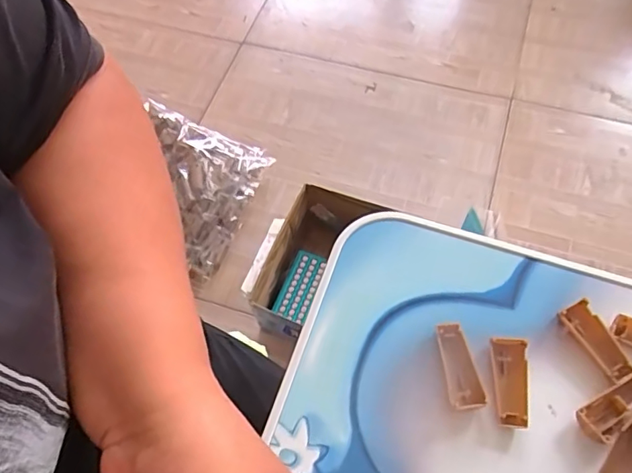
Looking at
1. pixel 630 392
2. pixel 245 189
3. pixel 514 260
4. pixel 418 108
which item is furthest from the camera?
pixel 418 108

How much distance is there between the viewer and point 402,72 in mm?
1124

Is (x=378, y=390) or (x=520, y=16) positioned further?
(x=520, y=16)

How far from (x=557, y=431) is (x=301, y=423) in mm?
143

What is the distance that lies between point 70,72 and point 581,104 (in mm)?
1097

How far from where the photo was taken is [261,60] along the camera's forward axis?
3.800ft

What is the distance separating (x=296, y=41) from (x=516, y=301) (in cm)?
98.8

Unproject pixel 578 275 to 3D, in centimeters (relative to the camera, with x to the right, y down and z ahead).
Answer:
(16.7, 2.5, 32.8)

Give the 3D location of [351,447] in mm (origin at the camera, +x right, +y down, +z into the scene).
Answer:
(20, 118, 285)

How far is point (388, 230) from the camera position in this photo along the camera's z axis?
13.59 inches

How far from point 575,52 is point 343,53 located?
0.50 metres

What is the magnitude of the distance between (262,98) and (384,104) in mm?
255

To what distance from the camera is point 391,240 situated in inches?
13.50

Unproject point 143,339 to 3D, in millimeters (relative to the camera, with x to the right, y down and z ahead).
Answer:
(-73, 44, 218)

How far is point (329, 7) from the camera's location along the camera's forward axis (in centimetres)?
130.8

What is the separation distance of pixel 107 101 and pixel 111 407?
0.537 ft

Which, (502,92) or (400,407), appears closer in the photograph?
(400,407)

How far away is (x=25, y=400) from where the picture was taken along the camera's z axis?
0.19 meters

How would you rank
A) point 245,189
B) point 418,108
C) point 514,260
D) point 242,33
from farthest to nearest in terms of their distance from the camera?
point 242,33
point 418,108
point 245,189
point 514,260

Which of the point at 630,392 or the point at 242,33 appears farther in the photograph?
the point at 242,33

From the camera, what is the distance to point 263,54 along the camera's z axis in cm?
116.2

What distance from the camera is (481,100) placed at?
1.09 m

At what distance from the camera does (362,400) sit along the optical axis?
0.975ft
